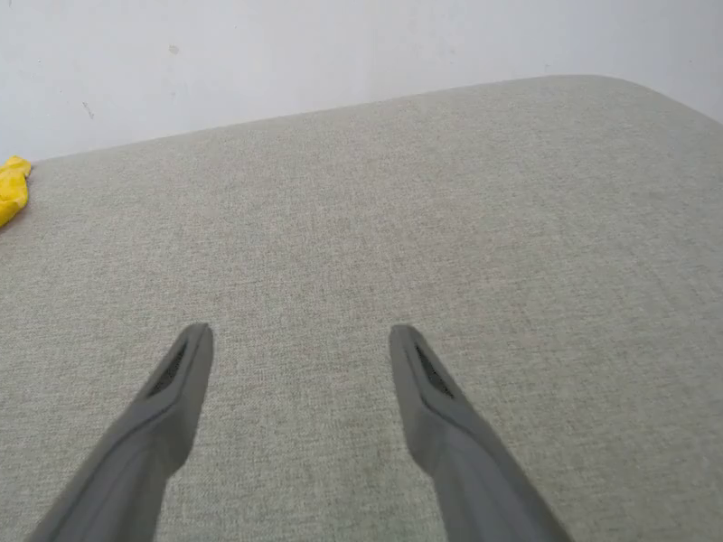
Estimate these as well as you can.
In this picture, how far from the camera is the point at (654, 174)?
27cm.
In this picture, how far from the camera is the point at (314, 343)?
18cm.
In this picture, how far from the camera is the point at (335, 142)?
33cm.
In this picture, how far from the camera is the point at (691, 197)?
25cm.
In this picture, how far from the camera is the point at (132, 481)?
6cm.
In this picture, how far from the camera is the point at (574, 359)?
17cm.
